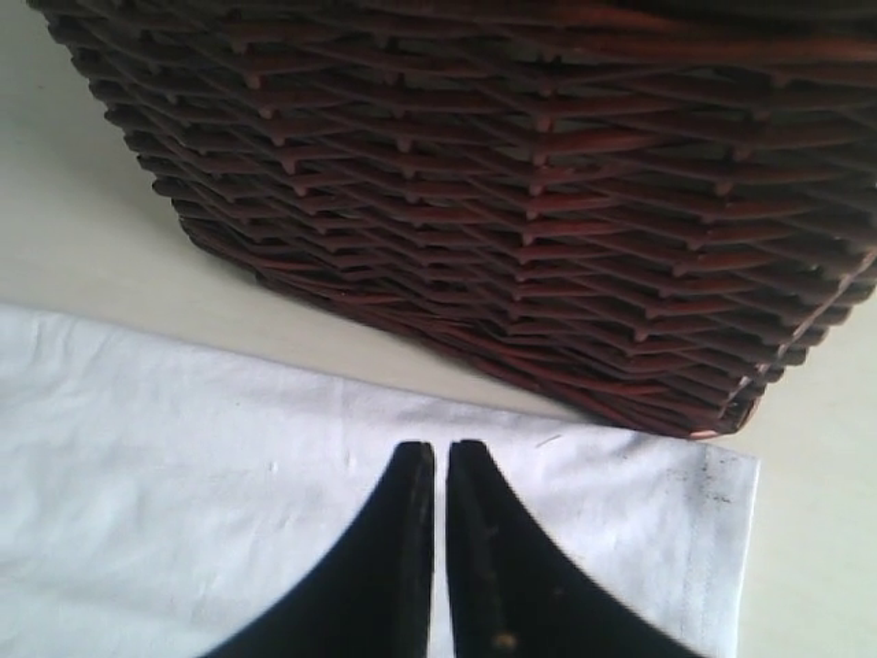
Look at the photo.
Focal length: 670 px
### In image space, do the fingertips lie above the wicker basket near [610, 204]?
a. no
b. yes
a

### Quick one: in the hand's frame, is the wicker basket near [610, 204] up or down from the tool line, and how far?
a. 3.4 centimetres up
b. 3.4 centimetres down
a

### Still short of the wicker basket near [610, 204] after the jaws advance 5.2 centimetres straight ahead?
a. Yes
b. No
a

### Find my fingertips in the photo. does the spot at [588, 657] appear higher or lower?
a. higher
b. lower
b

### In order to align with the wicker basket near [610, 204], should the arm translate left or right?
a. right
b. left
a

